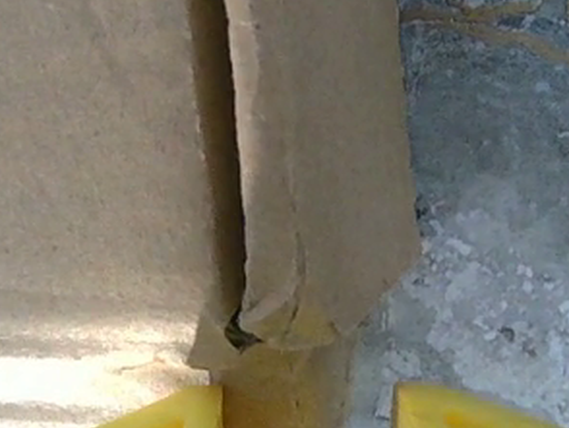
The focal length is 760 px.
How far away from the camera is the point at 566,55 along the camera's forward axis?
0.349 ft

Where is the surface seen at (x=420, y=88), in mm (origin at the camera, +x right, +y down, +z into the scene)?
(21, -20, 117)

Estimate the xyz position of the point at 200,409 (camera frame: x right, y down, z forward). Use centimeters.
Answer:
(-0.9, 2.1, 8.6)

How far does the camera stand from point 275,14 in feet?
0.260

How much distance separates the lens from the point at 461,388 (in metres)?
0.122

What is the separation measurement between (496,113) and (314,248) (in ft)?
0.143

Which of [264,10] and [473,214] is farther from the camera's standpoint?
[473,214]

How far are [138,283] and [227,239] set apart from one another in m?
0.013

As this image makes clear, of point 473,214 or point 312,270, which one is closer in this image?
point 312,270

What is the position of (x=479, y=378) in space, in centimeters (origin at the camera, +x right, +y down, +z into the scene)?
(3.1, 2.6, 12.0)

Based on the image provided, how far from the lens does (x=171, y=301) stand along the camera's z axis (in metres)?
0.092

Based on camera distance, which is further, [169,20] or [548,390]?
[548,390]

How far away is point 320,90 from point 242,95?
0.039ft

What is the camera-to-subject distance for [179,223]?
0.292 ft

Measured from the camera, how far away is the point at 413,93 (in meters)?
0.118

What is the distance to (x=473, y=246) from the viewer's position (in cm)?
11.7

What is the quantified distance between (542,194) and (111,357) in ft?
0.214

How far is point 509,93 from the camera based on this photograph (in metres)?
0.111

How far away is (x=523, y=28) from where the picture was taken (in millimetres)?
109
